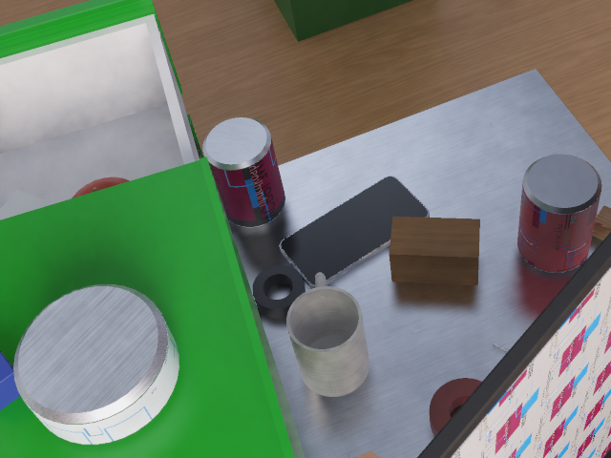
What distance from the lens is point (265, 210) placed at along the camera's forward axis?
1.024 meters

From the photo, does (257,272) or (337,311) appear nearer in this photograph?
(337,311)

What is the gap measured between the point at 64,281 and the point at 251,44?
172.4 centimetres

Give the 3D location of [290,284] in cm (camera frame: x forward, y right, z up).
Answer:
(99.0, -1.6, -6.0)

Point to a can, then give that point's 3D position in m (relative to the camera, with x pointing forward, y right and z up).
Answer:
(96, 364), at (0.488, -0.110, -0.071)

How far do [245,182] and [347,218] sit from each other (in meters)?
0.125

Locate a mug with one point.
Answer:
[326, 329]

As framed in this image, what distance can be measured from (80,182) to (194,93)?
4.598ft

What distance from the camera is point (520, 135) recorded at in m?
1.074

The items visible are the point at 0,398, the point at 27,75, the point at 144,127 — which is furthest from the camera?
the point at 144,127

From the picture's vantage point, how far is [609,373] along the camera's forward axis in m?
0.546

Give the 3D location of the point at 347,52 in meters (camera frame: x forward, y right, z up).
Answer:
(2.164, 0.100, 0.415)

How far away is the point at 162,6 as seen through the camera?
7.715 ft

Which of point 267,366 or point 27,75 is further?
point 27,75

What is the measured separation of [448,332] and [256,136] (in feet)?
0.936

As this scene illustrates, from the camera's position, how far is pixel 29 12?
240.7cm

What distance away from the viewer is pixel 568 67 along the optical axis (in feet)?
6.703

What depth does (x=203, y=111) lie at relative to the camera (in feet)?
6.926

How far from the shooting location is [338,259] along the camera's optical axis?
0.995 m
